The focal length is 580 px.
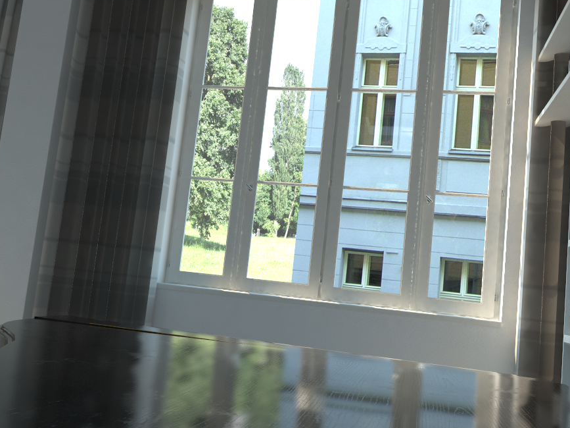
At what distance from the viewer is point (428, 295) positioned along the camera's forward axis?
331 cm

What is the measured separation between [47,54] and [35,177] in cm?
83

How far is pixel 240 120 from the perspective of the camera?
370 cm

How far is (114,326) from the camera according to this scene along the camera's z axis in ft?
4.93

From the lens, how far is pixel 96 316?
3.55m

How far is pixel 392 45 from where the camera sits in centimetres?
357

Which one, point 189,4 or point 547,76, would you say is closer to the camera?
point 547,76

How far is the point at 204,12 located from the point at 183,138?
0.86 metres

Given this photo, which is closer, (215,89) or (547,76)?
(547,76)

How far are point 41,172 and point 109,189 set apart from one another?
19.9 inches

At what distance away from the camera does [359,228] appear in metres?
3.45

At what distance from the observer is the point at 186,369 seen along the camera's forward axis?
0.93 m

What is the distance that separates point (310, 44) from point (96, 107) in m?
1.44

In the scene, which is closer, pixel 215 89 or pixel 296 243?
pixel 296 243

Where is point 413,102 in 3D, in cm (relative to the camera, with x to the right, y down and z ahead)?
(76, -66, 349)

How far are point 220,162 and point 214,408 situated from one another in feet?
10.2

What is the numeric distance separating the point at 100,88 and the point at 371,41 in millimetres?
1725

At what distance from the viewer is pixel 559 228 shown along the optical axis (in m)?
3.01

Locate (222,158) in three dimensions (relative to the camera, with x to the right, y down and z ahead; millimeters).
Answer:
(-397, -352, 3689)

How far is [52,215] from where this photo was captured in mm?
3692

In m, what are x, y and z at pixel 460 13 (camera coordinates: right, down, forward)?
(1.04, -1.19, 3.51)
